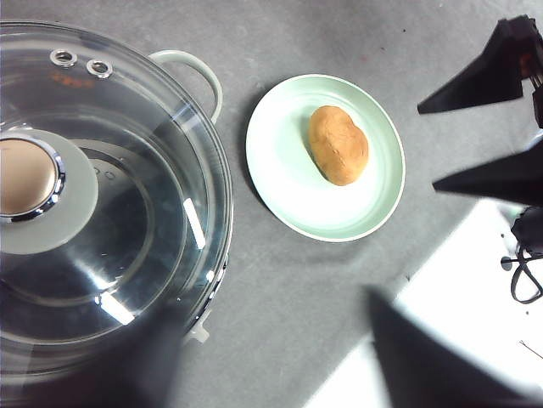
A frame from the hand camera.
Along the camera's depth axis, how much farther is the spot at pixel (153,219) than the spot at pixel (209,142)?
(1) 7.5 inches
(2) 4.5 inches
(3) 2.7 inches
3
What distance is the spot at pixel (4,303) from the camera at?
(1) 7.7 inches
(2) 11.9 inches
2
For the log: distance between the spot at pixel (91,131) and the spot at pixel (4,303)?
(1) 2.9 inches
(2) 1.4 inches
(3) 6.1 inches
3
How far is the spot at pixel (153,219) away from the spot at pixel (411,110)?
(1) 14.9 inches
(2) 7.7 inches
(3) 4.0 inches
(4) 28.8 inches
1
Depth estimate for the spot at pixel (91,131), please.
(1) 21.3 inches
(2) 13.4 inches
2
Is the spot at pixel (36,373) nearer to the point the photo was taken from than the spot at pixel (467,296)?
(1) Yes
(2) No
1
